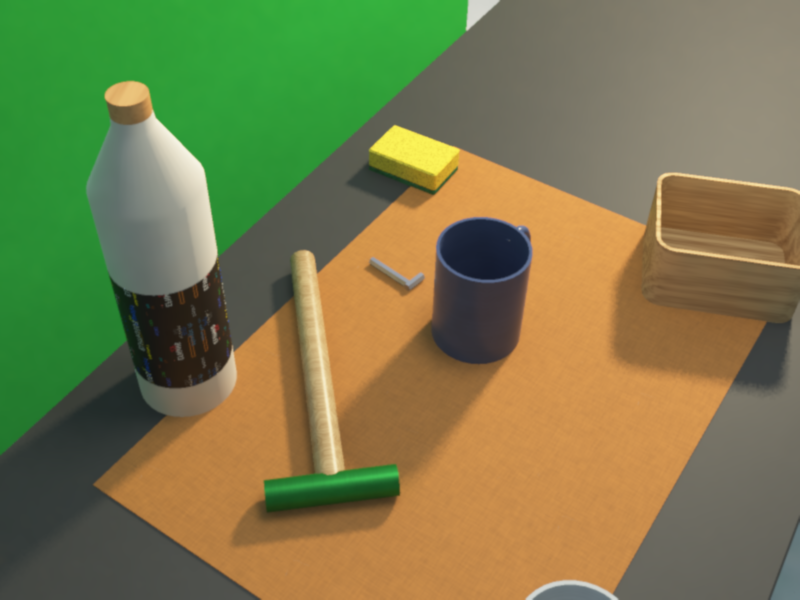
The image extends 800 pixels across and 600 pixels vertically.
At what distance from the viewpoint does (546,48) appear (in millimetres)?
1317

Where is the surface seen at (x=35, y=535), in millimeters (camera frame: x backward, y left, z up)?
(-790, 295, -190)

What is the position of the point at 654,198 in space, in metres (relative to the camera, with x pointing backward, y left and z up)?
(-1.005, -0.262, 0.104)

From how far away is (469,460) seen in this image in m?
0.847

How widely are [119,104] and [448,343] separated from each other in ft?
1.261

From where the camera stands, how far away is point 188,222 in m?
0.731

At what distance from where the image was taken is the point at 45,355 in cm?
114.8

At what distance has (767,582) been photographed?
772 millimetres

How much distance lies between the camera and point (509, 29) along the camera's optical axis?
4.429ft

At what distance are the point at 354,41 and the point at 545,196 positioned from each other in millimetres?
530

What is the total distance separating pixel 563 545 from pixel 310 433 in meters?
0.232

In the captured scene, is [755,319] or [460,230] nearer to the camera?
[460,230]

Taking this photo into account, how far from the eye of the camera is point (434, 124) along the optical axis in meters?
1.192

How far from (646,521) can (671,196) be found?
37.5cm

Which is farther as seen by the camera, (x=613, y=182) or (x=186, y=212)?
(x=613, y=182)

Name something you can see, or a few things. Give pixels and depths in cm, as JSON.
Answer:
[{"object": "hammer", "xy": [322, 417], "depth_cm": 84.5}, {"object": "mug", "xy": [477, 305], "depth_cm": 86.7}]

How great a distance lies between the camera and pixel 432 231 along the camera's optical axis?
1.053m

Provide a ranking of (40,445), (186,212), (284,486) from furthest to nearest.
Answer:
(40,445), (284,486), (186,212)
